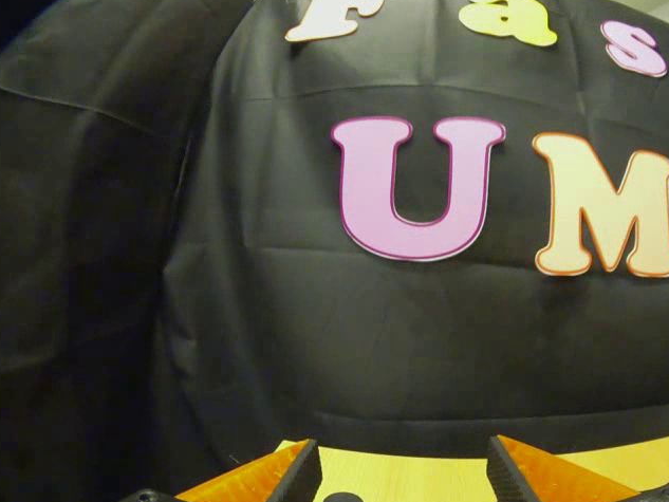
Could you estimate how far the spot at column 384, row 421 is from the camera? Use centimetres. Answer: Roughly 56.0 cm
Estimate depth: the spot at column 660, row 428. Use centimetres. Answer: Roughly 37.6 cm
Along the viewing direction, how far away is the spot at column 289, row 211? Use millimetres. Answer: Roughly 619 mm
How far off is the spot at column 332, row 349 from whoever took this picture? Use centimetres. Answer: Roughly 58.6 cm
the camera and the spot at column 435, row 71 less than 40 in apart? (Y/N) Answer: Y
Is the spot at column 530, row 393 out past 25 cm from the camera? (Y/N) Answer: Y
